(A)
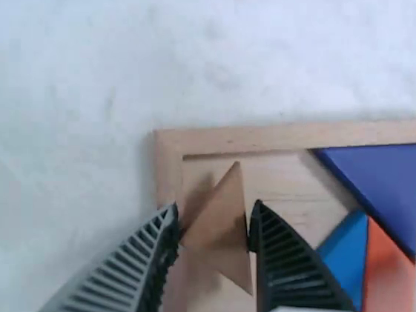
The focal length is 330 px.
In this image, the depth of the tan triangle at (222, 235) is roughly 115 millimeters.
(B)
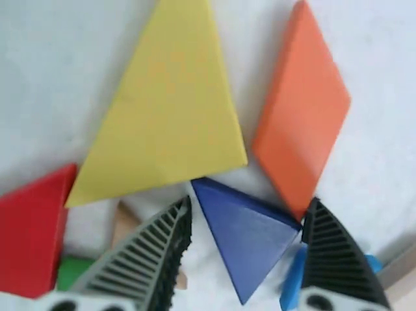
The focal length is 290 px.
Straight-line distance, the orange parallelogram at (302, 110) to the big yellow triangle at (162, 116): 44 millimeters.
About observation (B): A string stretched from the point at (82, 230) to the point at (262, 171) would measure 75 millimeters.
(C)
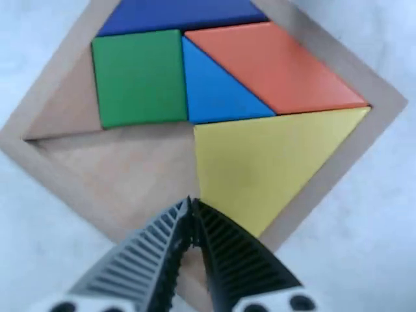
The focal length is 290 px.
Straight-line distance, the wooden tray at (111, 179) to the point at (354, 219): 103 millimeters.
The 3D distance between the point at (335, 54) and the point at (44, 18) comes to 121 millimeters.
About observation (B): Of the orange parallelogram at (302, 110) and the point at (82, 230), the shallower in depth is the orange parallelogram at (302, 110).
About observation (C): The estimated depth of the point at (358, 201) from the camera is 120 millimeters.
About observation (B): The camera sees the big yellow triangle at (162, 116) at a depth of 91 millimeters.
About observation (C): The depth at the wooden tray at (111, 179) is 127 millimeters.
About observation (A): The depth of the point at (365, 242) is 137 millimeters.
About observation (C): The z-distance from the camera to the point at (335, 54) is 110 millimeters.
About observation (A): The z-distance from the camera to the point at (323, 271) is 89 millimeters.
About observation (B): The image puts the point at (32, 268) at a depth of 114 millimeters.
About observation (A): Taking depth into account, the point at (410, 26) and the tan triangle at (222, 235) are 119 millimeters apart.
